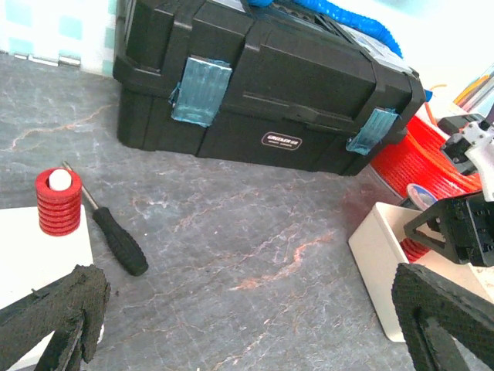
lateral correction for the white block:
Left.
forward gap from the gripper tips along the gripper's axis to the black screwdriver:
0.156 metres.
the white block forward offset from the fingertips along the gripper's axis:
0.115 metres.
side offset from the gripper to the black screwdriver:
0.127 metres to the left.
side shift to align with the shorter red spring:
0.147 metres to the left.
